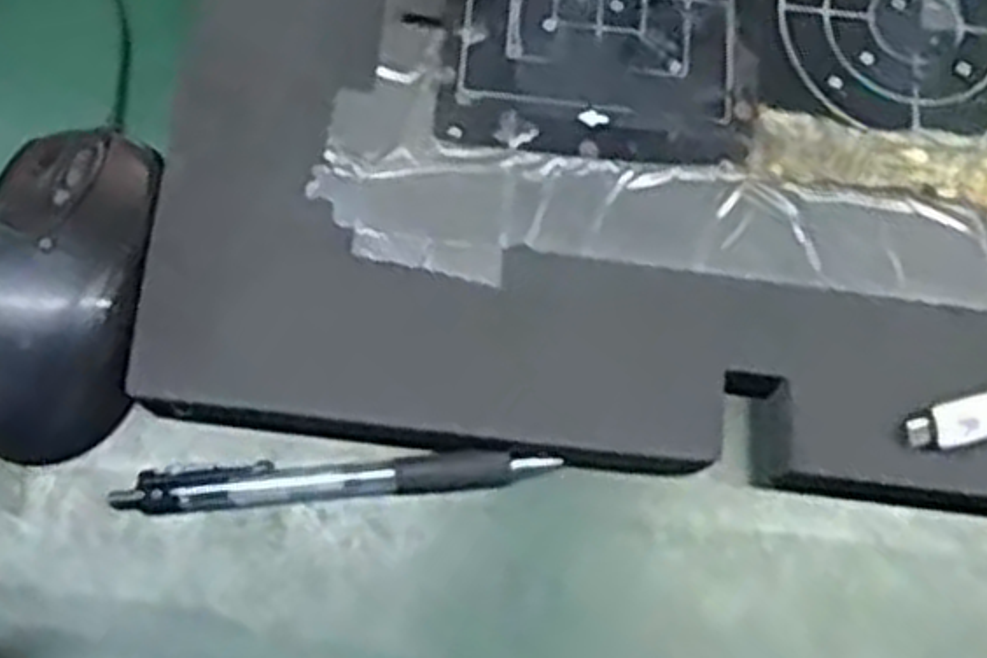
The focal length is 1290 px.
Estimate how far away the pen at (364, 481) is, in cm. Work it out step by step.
Edge pixels: (110, 496), (564, 461)
Physical span across the line of sight ≈ 14.5 cm
Span in the image = √((564 - 110)² + (496 - 461)²) = 455 px
Depth = focal length · physical span / span in the image = 1290 · 14.5 / 455 = 41.1 cm
